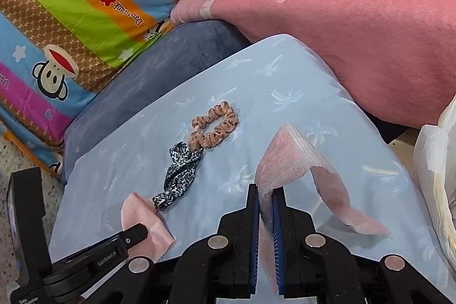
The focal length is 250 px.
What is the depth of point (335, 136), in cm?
25.4
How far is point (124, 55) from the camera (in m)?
0.908
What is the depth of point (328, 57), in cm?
47.0
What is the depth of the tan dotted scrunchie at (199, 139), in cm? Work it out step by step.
Actual span ≈ 7.6 cm
Opposite edges: (188, 142), (235, 113)
Apparent span = sqrt((235 - 188)^2 + (142 - 113)^2) = 55 px
Depth = focal length * actual span / apparent span = 250 * 7.6 / 55 = 34.5 cm
